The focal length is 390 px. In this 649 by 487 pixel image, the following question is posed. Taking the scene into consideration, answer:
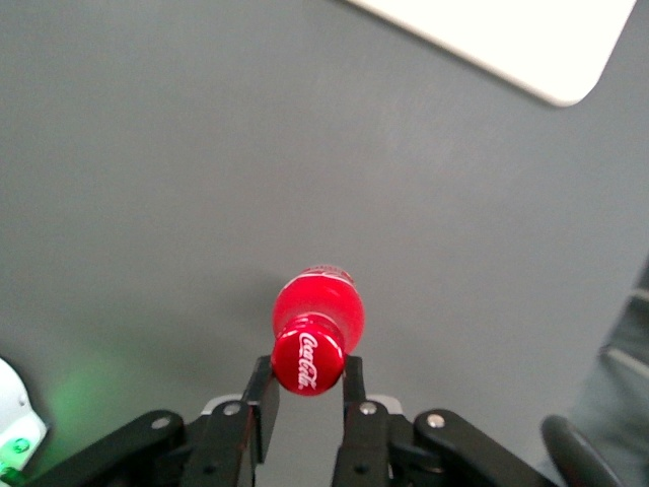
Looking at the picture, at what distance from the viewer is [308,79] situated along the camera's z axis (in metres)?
0.439

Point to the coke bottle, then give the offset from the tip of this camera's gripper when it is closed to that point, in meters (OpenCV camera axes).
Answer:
(315, 325), offset (0.005, -0.024, -0.013)

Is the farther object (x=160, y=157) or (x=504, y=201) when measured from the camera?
(x=504, y=201)

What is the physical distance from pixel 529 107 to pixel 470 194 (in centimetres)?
12.5

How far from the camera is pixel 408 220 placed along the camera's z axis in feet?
1.530

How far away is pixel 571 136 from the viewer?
0.468 metres

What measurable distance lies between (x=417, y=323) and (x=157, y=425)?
41.1 centimetres

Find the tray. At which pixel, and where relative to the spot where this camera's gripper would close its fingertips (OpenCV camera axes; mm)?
(507, 42), offset (215, -285, 290)

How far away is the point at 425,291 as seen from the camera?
478mm

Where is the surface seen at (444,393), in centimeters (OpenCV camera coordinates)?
(14.7, 19.0, 49.6)

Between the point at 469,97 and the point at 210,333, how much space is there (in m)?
0.412

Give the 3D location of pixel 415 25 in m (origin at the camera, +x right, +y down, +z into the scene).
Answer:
(0.097, -0.245, 0.435)

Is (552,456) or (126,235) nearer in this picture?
(552,456)

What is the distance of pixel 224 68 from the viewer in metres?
0.431

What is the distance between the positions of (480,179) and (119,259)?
1.420 ft

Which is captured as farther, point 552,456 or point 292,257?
point 292,257

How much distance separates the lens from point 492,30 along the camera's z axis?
1.450 ft

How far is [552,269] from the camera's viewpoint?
0.487 metres

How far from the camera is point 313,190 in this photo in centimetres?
45.4
